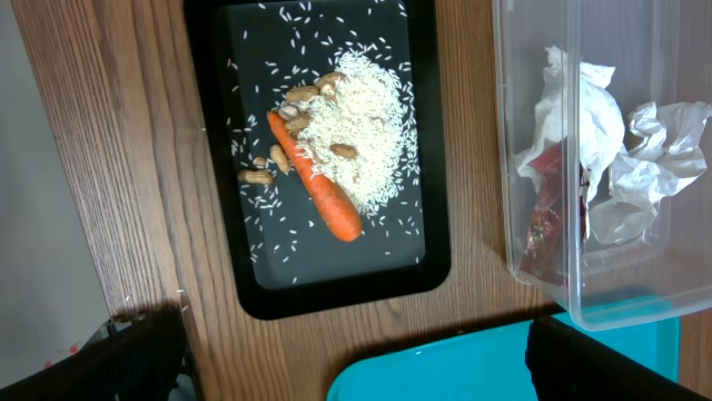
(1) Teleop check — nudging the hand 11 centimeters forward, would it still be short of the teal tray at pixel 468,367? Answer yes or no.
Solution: yes
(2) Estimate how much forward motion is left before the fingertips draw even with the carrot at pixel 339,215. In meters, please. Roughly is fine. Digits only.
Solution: 0.20
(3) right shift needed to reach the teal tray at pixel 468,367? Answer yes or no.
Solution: yes
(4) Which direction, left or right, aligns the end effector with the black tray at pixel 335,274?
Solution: left
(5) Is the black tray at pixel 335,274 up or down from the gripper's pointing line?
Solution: down
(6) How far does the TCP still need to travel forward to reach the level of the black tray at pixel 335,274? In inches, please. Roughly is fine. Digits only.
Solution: 8
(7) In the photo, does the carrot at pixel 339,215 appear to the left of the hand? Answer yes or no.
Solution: yes
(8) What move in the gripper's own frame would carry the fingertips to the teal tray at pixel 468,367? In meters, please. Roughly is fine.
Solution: right 0.12, down 0.26, forward 0.20
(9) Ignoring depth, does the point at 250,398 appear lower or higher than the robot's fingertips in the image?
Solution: lower
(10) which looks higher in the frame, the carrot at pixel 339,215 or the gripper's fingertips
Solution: the carrot at pixel 339,215
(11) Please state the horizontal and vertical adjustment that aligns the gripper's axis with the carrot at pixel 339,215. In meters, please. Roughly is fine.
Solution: left 0.01, down 0.08
